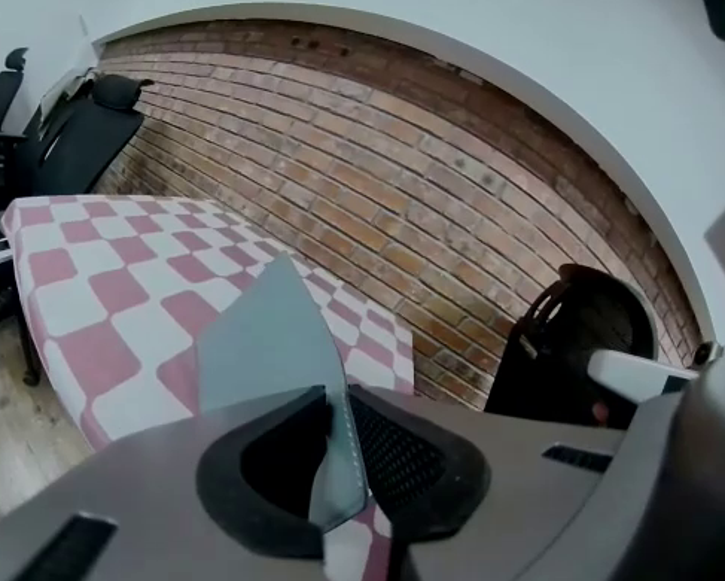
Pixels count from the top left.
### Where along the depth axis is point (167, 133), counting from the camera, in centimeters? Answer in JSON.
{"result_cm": 62.2}

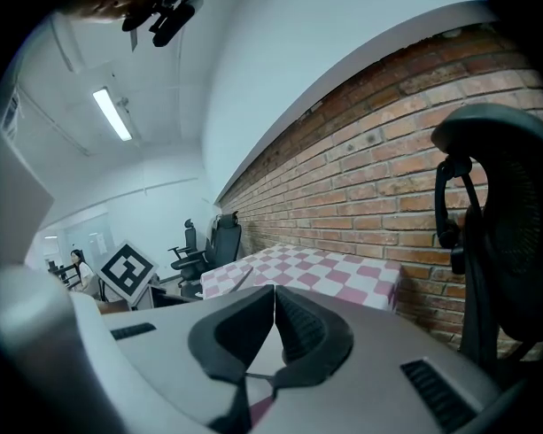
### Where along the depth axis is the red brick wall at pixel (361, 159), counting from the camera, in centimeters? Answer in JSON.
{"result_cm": 40.7}

